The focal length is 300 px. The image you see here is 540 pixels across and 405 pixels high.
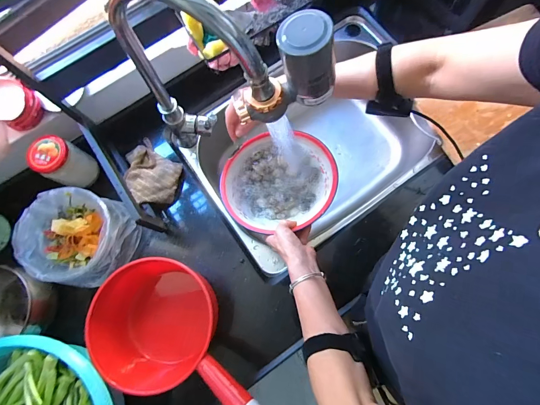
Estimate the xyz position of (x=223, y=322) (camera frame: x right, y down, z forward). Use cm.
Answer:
(-9.4, 24.1, 59.4)

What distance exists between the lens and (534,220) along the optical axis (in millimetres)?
195

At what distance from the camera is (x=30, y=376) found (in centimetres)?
46.3

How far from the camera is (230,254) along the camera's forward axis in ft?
1.99

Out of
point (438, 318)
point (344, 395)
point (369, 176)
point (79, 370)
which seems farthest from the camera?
point (369, 176)

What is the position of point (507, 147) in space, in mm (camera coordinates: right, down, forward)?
(203, -47, 253)

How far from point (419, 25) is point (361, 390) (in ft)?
2.92

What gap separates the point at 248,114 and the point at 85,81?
1.012 feet

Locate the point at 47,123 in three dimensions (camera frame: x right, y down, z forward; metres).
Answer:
(-0.412, -0.147, 0.549)

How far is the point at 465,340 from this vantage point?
0.19 m

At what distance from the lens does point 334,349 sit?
0.36 meters

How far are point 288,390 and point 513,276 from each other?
5.149 ft

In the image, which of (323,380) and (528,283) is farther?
(323,380)

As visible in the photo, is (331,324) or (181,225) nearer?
(331,324)

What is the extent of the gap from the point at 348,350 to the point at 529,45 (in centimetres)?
36.9

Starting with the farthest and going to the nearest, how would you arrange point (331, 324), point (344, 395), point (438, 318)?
point (331, 324) > point (344, 395) > point (438, 318)

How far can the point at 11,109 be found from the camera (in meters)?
0.52

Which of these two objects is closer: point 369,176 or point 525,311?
point 525,311

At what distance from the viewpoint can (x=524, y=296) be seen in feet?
0.57

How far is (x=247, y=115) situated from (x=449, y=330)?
12.95 inches

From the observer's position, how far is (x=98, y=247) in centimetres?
53.1

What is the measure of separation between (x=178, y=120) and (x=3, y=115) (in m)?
0.29

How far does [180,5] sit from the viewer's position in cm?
29.1
